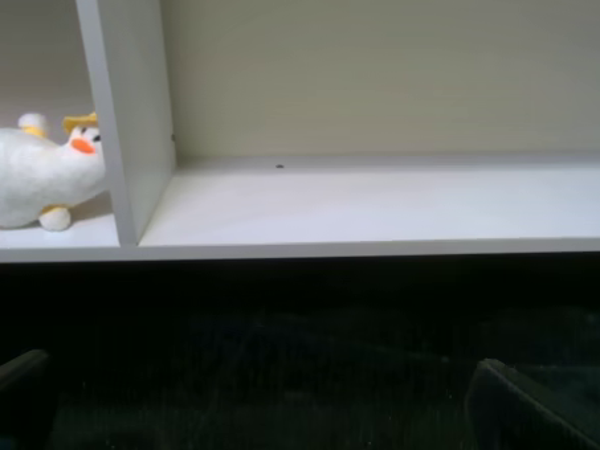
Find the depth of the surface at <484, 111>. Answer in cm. roughly 47.1 cm
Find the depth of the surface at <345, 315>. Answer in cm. roughly 38.6 cm
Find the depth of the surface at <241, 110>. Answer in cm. roughly 44.7 cm
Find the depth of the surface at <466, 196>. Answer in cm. roughly 39.2 cm
